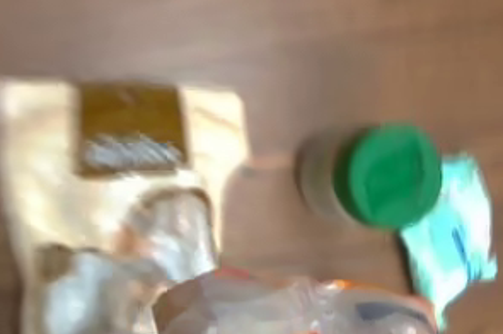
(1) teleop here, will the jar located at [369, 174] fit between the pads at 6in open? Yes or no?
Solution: yes
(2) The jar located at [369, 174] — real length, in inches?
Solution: around 3.9in
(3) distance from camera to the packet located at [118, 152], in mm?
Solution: around 338mm
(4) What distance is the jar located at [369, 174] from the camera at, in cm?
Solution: around 33.4cm
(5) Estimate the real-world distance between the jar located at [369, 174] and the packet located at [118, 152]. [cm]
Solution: around 15.3cm
